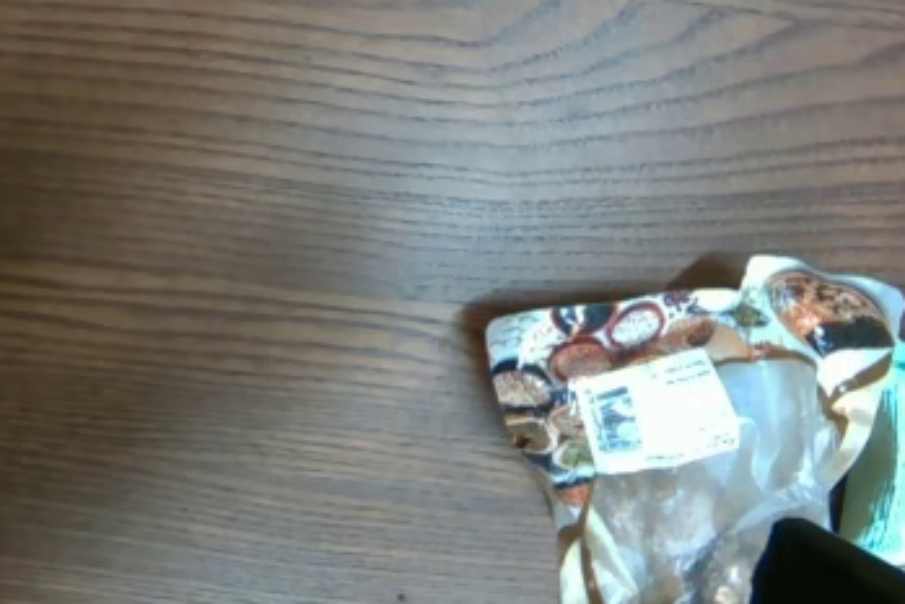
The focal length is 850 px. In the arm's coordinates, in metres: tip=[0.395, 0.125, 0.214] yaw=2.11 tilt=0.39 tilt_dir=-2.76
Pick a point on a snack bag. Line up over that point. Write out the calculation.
Snack bag: pixel (683, 395)
Spot straight below the gripper: (315, 303)
Gap right in the image ≈ 0.125 m
Gap up in the image ≈ -0.027 m
Image right, in the arm's axes = (cos(yaw), sin(yaw)) = (cos(2.11), sin(2.11)) = (-0.513, 0.858)
Image up, in the arm's axes = (-sin(yaw), cos(yaw)) = (-0.858, -0.513)
Move = gap right × image right + gap up × image up = 0.125 × (-0.513, 0.858) + (-0.027) × (-0.858, -0.513) = (-0.041, 0.121) m
Goal = tip + move = (0.395, 0.125) + (-0.041, 0.121) = (0.354, 0.246) m
Length of the move = √((-0.041)² + 0.121²) = 0.128 m
Lined up before the move (within 0.02 m)? 0.128 ≥ 0.02, so no
